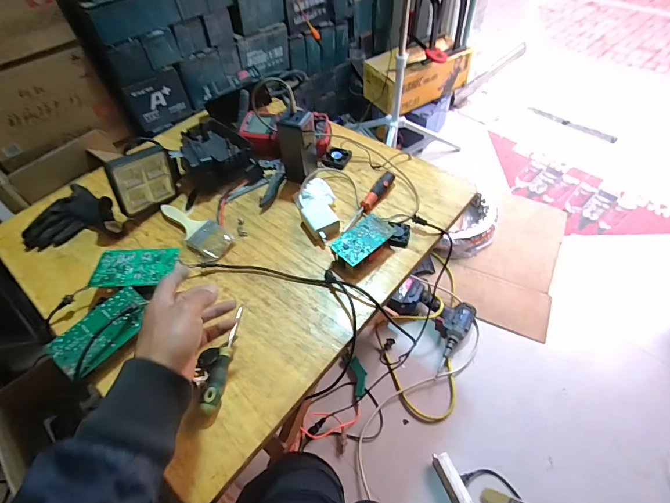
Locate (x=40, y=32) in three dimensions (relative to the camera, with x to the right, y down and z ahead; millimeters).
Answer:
(-770, -571, 939)

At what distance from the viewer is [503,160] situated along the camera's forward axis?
1524mm

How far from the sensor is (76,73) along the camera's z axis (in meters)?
1.040

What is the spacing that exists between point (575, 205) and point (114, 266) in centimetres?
147.4

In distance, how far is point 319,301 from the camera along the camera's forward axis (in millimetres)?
537

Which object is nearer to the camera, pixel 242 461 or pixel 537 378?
pixel 242 461

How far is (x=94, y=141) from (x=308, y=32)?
0.858 m

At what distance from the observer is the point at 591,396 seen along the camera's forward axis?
3.063 feet

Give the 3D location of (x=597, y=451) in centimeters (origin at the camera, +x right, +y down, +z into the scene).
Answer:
(62.7, 47.8, 85.9)

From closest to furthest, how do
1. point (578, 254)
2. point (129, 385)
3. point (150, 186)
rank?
point (129, 385) → point (150, 186) → point (578, 254)

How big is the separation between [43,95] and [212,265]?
0.896 m

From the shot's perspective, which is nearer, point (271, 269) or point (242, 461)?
point (242, 461)

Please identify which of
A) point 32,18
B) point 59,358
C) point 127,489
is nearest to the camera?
point 127,489

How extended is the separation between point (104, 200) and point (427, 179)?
0.582 meters

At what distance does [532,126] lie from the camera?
5.461 feet

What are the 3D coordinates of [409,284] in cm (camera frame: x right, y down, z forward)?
(22.2, 9.9, 107.9)

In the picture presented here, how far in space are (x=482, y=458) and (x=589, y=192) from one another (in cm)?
106.9

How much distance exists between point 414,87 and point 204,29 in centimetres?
77.0

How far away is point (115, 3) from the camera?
0.967m

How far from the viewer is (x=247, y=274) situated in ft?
1.886

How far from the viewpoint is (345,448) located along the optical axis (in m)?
0.887

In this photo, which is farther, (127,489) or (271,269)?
(271,269)

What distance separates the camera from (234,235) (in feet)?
2.029
